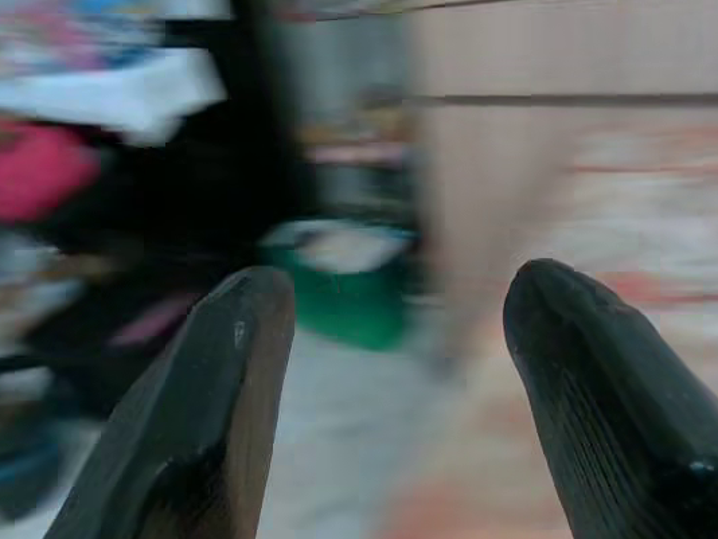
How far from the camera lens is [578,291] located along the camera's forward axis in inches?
3.30

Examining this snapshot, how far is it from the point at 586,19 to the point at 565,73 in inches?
3.27

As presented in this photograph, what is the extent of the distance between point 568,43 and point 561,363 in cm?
89.6

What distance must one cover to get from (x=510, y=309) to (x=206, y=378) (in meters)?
0.06

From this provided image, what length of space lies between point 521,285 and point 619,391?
0.123ft

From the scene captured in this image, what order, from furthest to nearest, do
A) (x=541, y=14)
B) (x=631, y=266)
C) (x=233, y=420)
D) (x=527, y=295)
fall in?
(x=541, y=14) > (x=631, y=266) > (x=527, y=295) > (x=233, y=420)

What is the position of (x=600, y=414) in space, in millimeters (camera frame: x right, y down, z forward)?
(30, 18, 67)

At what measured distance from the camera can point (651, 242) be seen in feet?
1.57

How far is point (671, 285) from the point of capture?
1.395 ft

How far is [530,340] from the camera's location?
0.09m

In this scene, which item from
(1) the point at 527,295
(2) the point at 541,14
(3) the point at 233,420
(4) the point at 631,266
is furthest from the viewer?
(2) the point at 541,14

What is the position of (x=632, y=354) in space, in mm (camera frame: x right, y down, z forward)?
(34, 10, 67)

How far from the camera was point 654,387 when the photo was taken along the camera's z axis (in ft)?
0.20

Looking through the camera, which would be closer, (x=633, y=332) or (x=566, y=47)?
(x=633, y=332)

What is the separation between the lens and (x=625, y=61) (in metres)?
0.82

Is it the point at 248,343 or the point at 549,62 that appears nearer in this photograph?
the point at 248,343

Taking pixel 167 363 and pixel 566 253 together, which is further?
pixel 566 253

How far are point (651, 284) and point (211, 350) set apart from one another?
44.1 cm

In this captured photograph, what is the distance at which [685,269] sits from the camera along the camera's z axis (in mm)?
439

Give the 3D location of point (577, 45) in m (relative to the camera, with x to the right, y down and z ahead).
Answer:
(0.344, -0.353, 0.834)

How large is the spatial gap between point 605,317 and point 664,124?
2.997 feet

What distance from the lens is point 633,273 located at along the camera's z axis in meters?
0.45

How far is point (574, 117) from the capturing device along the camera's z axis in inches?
34.81
